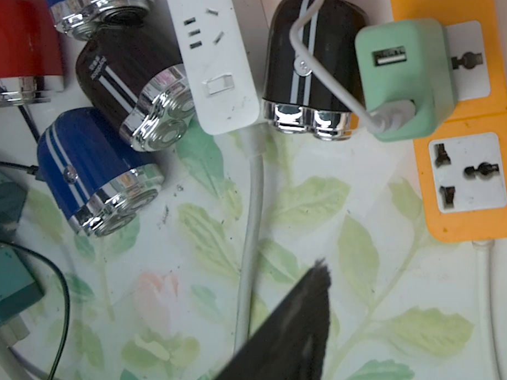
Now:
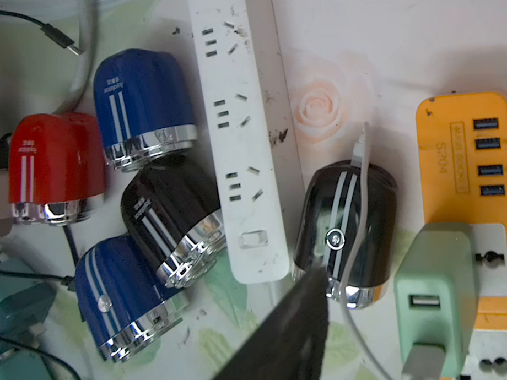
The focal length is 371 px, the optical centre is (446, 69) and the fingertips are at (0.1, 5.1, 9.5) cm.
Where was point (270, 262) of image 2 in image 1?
[238, 107]
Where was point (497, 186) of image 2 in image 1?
out of view
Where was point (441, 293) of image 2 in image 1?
[407, 44]
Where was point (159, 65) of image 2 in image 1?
out of view
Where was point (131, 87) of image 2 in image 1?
out of view
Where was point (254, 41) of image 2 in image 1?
out of view
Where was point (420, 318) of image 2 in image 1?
[387, 74]
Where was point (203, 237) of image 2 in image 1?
[165, 88]
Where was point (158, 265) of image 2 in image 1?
[121, 124]
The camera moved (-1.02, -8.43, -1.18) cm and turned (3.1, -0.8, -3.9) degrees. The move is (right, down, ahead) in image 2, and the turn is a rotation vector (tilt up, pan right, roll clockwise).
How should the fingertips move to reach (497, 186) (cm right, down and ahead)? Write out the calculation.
Match in image 1: out of view, so can't triangulate
Depth ≈ 19.1 cm
Right of the camera ≈ 2.6 cm
Down from the camera ≈ 5.6 cm
From the fingertips = (right, down, depth) - fingertips = (2.6, 5.6, 19.1) - (0.1, 5.1, 9.5) = (2.5, 0.5, 9.6) cm
Between the fingers? no
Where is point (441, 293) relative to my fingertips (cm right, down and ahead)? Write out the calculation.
Match in image 1: (407, 44)
Lens distortion: small
Corrected for the turn = (407, 44) rotated by (-3.1, 0.8, 3.9) degrees = (413, 62)
Shift in y = 62 - 293 = -231 px
Pixels from centre = 62 - 69 = -7 px
Depth = (focal length * move down - pixels from centre * move ahead) / shift = (371 * (-8.43) - (-7) * (-1.18)) / (-231) = (-3127.53 - 8.26) / (-231) = -3135.79 / (-231) = 13.6 cm
Right of the camera ≈ -0.2 cm
Down from the camera ≈ 7.6 cm
From the fingertips = (right, down, depth) - fingertips = (-0.2, 7.6, 13.6) - (0.1, 5.1, 9.5) = (-0.3, 2.5, 4.1) cm
Between the fingers? no
